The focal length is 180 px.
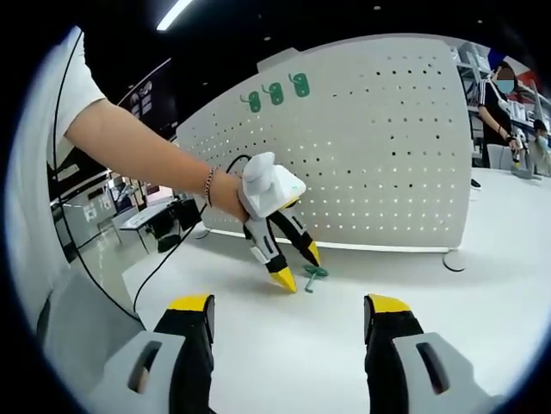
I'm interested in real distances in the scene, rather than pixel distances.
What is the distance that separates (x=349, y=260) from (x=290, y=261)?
0.115m

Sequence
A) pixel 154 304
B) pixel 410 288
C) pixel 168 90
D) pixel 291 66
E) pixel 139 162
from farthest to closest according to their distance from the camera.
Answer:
1. pixel 168 90
2. pixel 154 304
3. pixel 291 66
4. pixel 410 288
5. pixel 139 162

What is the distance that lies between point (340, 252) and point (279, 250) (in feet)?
0.464

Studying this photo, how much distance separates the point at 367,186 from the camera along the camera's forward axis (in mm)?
280

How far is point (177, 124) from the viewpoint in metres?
0.564

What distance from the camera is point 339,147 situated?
27.6 cm

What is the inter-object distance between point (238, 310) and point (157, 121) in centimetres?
78.5

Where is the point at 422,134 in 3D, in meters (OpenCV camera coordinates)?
(0.203, -0.116, 0.197)

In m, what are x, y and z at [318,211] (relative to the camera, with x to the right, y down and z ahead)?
(0.063, 0.000, 0.348)

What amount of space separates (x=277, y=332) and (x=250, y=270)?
16.3 centimetres

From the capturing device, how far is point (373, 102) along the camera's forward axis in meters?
0.216

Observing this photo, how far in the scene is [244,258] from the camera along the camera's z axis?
399mm

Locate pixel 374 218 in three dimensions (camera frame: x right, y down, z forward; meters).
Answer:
(0.155, 0.012, 0.296)

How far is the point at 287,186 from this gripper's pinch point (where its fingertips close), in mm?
130

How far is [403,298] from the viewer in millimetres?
197

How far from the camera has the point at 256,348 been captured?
18.4 centimetres

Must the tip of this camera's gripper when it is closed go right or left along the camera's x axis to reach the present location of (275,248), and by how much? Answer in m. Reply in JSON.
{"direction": "left", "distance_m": 0.027}

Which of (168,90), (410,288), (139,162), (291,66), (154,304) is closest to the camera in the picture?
(139,162)

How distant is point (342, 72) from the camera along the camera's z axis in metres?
0.214

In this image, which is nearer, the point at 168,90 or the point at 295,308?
the point at 295,308

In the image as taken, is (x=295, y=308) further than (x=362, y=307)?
Yes

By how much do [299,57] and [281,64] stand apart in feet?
0.116

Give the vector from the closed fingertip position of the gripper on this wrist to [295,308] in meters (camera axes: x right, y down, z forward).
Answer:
(0.003, 0.086, 0.114)

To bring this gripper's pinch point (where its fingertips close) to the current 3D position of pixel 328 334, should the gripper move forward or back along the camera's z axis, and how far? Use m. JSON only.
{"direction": "forward", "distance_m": 0.059}

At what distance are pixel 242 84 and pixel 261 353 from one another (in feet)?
1.519

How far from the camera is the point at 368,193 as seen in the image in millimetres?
284

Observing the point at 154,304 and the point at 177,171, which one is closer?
the point at 177,171
